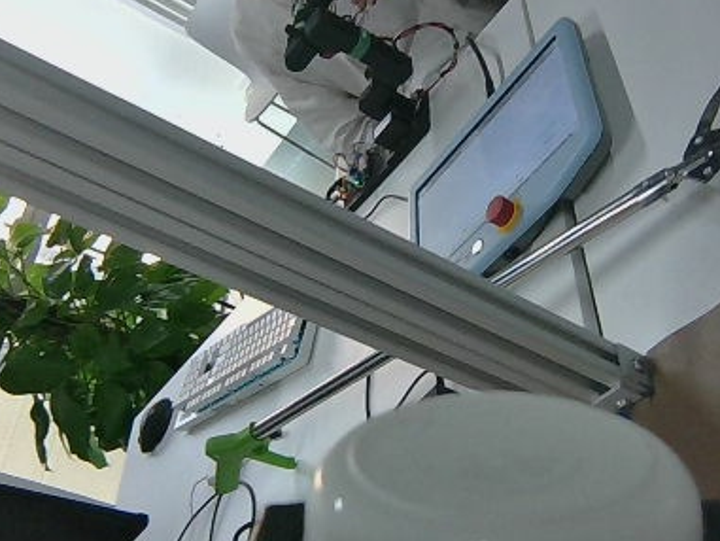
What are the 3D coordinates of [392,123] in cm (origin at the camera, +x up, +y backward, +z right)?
(19.8, -118.3, 4.3)

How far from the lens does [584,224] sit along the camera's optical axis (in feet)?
2.418

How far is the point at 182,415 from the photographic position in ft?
5.008

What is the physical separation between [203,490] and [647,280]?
0.850 metres

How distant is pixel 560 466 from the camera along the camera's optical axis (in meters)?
0.124

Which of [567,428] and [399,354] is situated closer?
[567,428]

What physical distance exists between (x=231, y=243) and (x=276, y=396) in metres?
0.823

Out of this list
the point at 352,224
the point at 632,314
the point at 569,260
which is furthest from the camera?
the point at 569,260

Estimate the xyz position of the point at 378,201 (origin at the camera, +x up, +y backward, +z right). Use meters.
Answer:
(0.094, -1.201, 0.026)

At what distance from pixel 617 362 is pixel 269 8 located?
3.756ft

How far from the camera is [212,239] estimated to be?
0.442m

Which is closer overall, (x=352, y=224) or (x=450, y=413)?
(x=450, y=413)

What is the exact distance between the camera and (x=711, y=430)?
48.8 centimetres

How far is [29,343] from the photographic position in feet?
9.854

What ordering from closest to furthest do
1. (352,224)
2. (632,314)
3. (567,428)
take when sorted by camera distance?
1. (567,428)
2. (352,224)
3. (632,314)

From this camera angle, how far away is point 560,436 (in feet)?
0.437

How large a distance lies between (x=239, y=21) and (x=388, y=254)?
3.945 feet

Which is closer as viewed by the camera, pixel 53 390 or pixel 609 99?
pixel 609 99

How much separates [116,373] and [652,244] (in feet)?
8.398

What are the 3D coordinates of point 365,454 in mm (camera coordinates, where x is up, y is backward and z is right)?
(-27, -129, 1)

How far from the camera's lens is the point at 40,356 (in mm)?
2988

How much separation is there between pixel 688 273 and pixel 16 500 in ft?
2.492

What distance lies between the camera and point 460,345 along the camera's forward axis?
1.651ft
